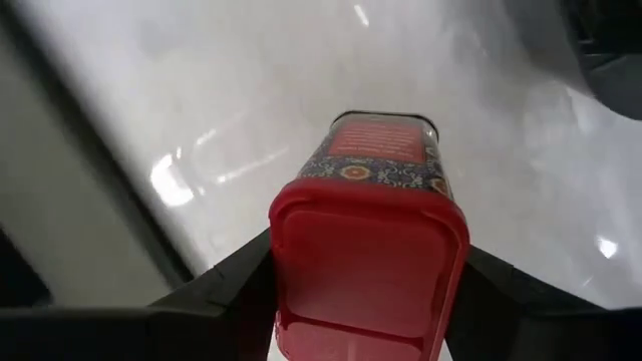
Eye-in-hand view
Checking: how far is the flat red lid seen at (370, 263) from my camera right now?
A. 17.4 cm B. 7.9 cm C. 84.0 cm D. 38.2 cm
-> B
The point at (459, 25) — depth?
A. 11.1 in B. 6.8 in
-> B
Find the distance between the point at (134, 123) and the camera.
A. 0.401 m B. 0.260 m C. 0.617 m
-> B
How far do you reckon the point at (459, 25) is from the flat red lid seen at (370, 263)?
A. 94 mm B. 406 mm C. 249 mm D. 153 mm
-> D
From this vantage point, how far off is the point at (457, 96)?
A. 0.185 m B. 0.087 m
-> A
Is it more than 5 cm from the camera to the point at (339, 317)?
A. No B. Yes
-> B
